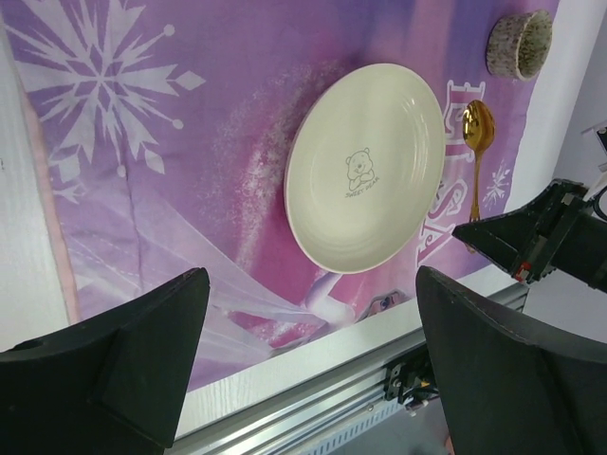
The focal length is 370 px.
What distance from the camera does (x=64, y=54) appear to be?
0.681 ft

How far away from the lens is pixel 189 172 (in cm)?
27.2

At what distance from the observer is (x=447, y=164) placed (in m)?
0.45

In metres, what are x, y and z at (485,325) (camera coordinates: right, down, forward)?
(0.042, 0.023, 0.088)

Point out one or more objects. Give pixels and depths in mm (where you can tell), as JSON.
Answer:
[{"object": "small speckled bowl", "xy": [521, 43]}, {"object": "plate", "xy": [368, 171], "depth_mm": 373}]

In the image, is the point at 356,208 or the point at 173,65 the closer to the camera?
the point at 173,65

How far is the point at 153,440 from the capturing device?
0.10 metres

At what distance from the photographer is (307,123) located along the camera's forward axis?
0.30 meters

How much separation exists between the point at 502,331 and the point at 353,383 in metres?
0.47

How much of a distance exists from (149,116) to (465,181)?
392 mm

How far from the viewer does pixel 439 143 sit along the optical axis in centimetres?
39.4

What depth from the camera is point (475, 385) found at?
9.4 cm

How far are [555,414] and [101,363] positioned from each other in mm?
86

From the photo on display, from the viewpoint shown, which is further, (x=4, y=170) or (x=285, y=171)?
(x=285, y=171)

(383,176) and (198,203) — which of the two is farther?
(383,176)

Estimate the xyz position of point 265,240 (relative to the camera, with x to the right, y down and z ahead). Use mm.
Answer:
(-39, 11, 332)

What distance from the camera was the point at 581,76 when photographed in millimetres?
579

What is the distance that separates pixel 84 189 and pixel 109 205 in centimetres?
1.8
